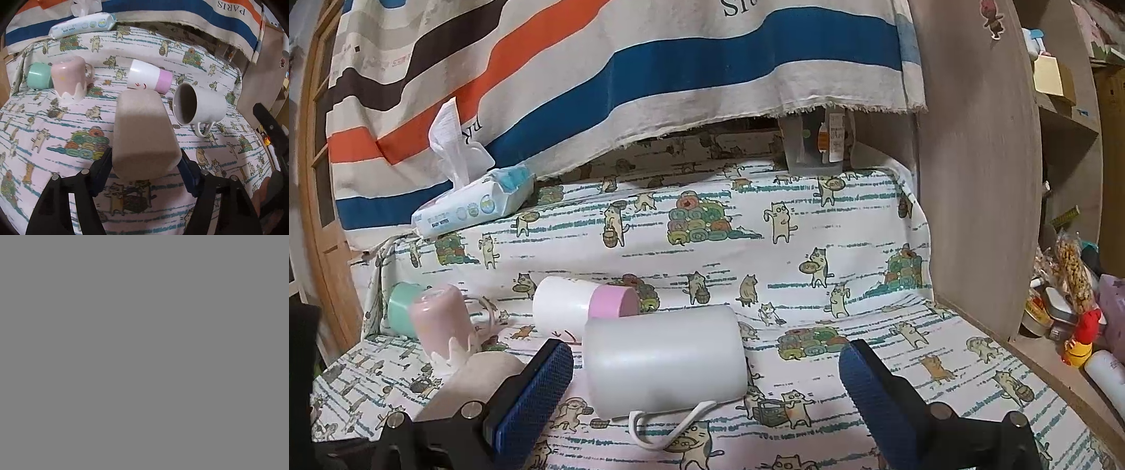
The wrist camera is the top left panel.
Measure how much further back the white mug at [200, 106] is relative to the surface at [101, 209]. Measure in cm. A rough figure will do. Reply in plain English.
Answer: Depth-wise, the white mug at [200, 106] exceeds the surface at [101, 209] by 8 cm.
Measure how much further back the pink cup at [69, 79] is relative to the beige cup at [143, 130]. Measure in cm. A rough figure will do. Reply in plain English.
Answer: Depth-wise, the pink cup at [69, 79] exceeds the beige cup at [143, 130] by 7 cm.
Measure how much further back the surface at [73, 59] is relative to the surface at [52, 133]. Measure in cm. A rough figure will do. Reply in plain English.
Answer: Depth-wise, the surface at [73, 59] exceeds the surface at [52, 133] by 3 cm.
Measure how much further back the surface at [174, 117] is relative to the surface at [140, 134]. Measure in cm. A rough figure will do. Reply in plain English.
Answer: Depth-wise, the surface at [174, 117] exceeds the surface at [140, 134] by 14 cm.
i need the depth for the surface at [140, 195]
Measure in cm. A rough figure will do. Reply in plain English.
Answer: The surface at [140, 195] lies at roughly 11 cm from the camera.
